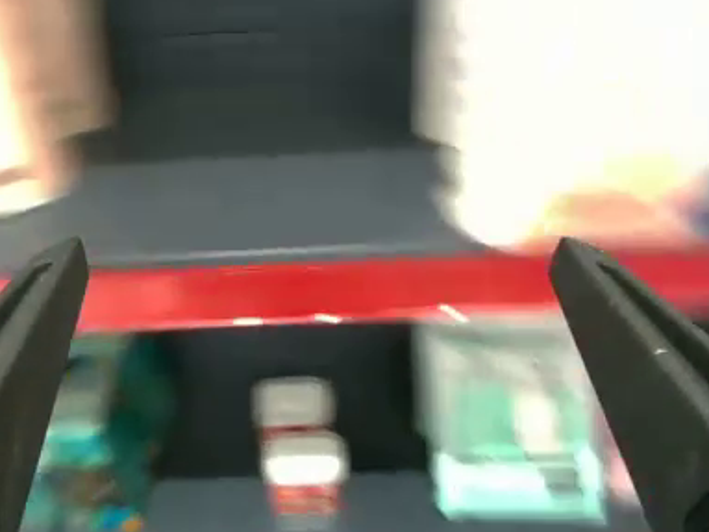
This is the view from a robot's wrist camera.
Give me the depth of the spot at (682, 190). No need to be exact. ~38 centimeters.
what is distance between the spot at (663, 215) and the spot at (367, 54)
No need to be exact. ~32 centimeters.
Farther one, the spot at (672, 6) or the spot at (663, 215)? The spot at (663, 215).
